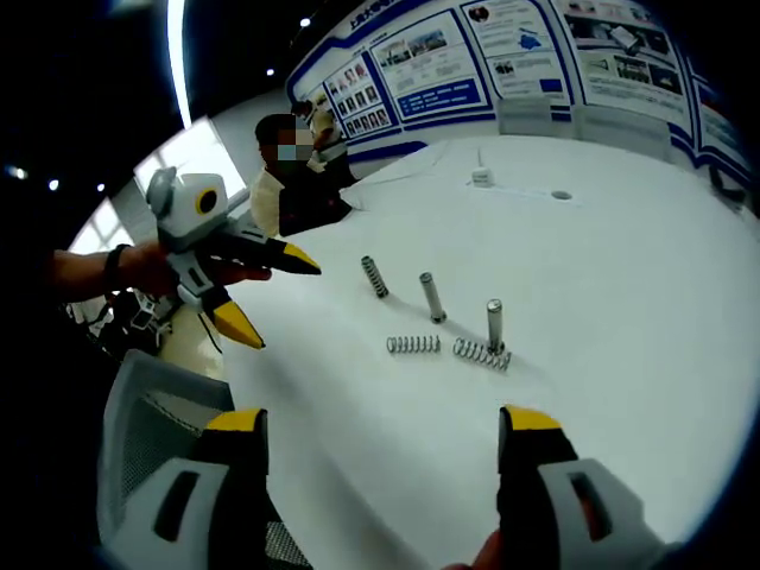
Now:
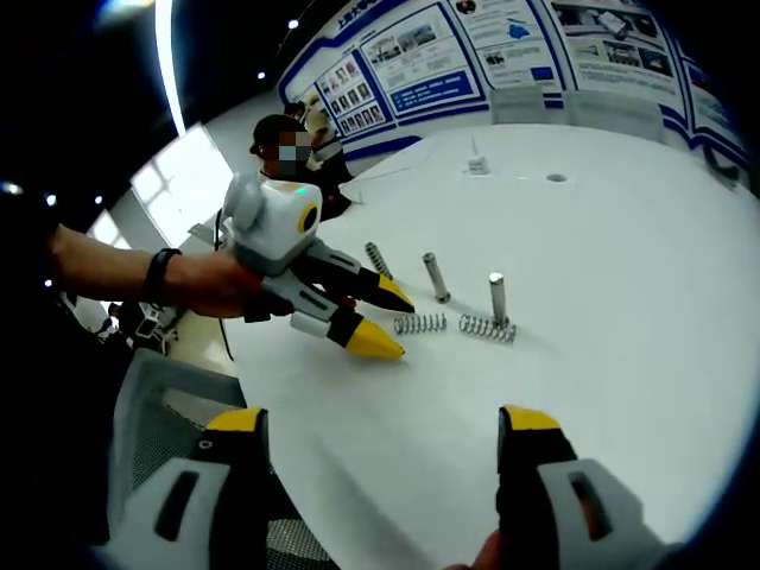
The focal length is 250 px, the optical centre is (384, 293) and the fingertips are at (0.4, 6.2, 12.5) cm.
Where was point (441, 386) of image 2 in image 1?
[432, 409]
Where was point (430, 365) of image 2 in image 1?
[422, 385]
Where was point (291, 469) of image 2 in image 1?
[281, 473]
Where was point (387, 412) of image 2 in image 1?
[380, 424]
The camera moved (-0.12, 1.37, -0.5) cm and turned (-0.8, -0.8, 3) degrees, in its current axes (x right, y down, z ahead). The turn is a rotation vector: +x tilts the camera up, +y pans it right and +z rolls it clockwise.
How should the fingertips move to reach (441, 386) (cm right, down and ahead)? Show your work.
In image 1: (432, 409)
Lens distortion: too large to triangulate
Depth ≈ 19.1 cm
Right of the camera ≈ 4.6 cm
Down from the camera ≈ 7.6 cm
Offset = (right, down, depth) − fingertips = (4.6, 7.6, 19.1) − (0.4, 6.2, 12.5) = (4.2, 1.4, 6.6) cm
If I closed now, would that point be between the fingertips? no
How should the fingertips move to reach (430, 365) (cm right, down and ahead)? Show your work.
In image 1: (422, 385)
Lens distortion: too large to triangulate
Depth ≈ 21.0 cm
Right of the camera ≈ 4.0 cm
Down from the camera ≈ 6.2 cm
Offset = (right, down, depth) − fingertips = (4.0, 6.2, 21.0) − (0.4, 6.2, 12.5) = (3.6, 0.0, 8.5) cm
If I closed now, would that point be between the fingertips? no
